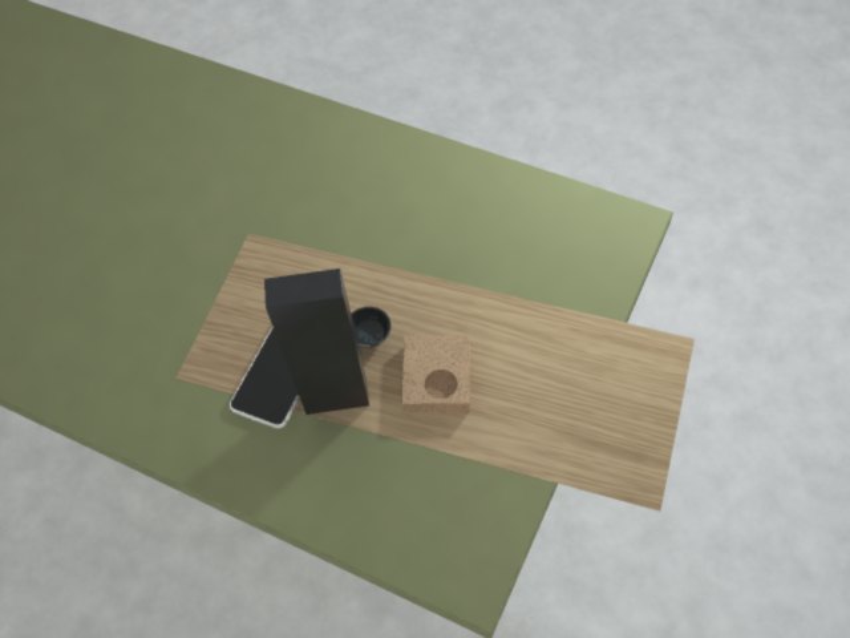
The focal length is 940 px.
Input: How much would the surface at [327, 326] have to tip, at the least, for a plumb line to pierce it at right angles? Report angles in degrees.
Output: 90
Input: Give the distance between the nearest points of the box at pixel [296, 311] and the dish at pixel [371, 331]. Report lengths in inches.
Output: 1.4
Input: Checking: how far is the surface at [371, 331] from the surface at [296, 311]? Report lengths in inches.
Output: 10.0
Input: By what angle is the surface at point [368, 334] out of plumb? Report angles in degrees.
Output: 90
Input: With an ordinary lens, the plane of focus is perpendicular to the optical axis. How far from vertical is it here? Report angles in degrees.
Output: 59
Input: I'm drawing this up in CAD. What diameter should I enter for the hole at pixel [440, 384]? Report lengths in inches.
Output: 1.6
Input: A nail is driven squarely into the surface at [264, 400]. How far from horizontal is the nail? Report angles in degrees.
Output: 90
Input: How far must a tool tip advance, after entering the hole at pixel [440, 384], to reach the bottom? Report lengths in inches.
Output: 0.5
